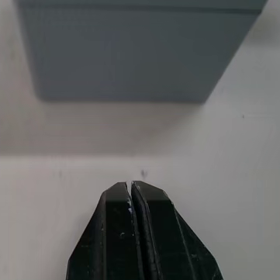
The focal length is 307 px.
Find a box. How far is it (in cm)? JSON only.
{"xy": [140, 44], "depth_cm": 9.5}
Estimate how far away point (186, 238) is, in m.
0.067
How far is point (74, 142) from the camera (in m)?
0.113
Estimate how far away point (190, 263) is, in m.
0.062
